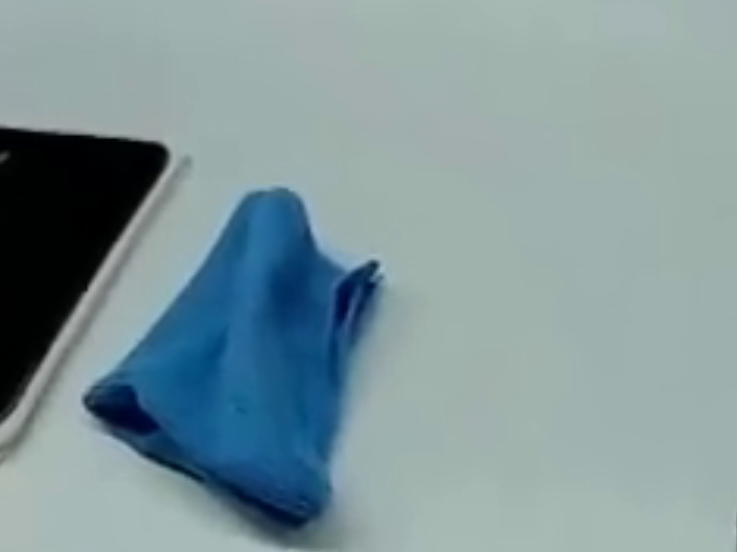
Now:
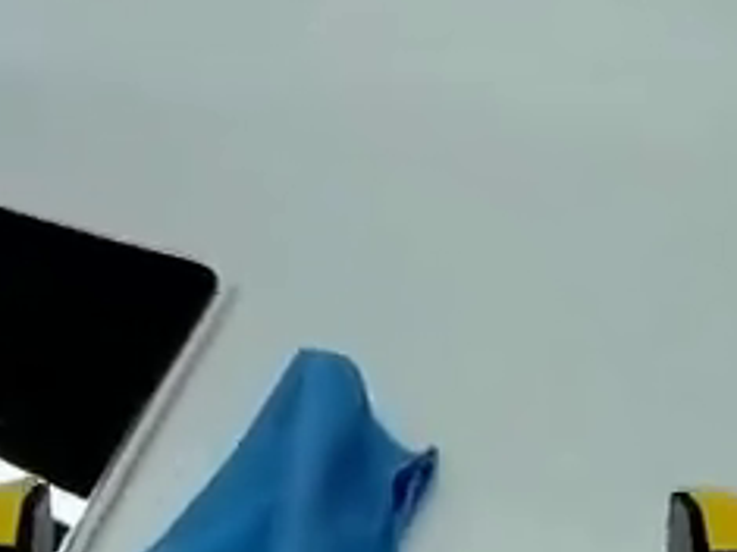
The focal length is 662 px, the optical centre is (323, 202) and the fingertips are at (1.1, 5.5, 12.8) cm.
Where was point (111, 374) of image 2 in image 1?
[67, 245]
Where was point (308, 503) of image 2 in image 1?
[258, 318]
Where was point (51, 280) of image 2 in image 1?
[12, 177]
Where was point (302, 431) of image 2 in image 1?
[250, 259]
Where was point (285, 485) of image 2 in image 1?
[234, 308]
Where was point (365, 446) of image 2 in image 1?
[309, 270]
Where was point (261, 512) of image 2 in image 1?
[212, 336]
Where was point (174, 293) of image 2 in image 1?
[127, 173]
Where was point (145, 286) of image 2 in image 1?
[99, 171]
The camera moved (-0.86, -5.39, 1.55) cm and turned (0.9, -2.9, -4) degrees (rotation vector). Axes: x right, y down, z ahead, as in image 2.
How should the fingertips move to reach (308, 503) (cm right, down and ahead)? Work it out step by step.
In image 1: (258, 318)
Lens distortion: too large to triangulate
Estimated depth ≈ 18.1 cm
Right of the camera ≈ -0.4 cm
Down from the camera ≈ 8.9 cm
Offset = (right, down, depth) - fingertips = (-0.4, 8.9, 18.1) - (1.1, 5.5, 12.8) = (-1.5, 3.4, 5.3) cm
Would the fingertips close on that exact spot? no
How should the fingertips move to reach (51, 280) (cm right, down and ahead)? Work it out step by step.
In image 1: (12, 177)
Lens distortion: too large to triangulate
Estimated depth ≈ 28.8 cm
Right of the camera ≈ -12.6 cm
Down from the camera ≈ 3.6 cm
Offset = (right, down, depth) - fingertips = (-12.6, 3.6, 28.8) - (1.1, 5.5, 12.8) = (-13.7, -1.9, 16.0) cm
Would the fingertips close on that exact spot? no
